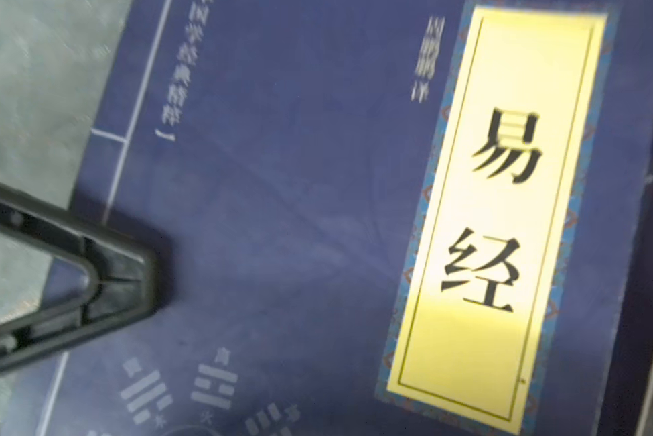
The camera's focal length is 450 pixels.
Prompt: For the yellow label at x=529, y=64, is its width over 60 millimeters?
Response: no

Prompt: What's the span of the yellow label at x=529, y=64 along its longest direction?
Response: 91 millimeters

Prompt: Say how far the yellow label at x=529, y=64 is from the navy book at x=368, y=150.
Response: 42 millimeters

